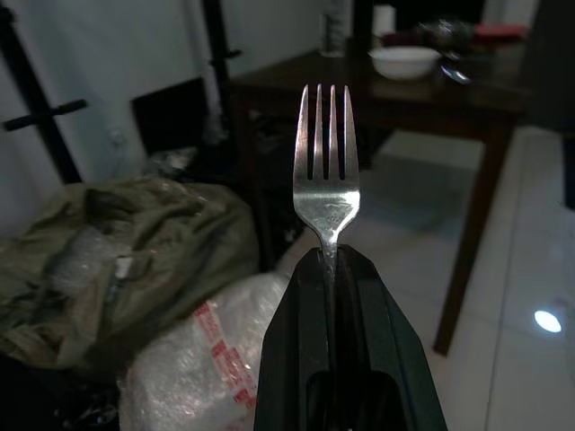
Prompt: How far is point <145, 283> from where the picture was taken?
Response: approximately 72.0 centimetres

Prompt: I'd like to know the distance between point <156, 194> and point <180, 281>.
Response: approximately 29.6 centimetres

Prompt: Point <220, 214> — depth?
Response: approximately 88.9 centimetres

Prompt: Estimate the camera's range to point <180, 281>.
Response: approximately 76.2 centimetres

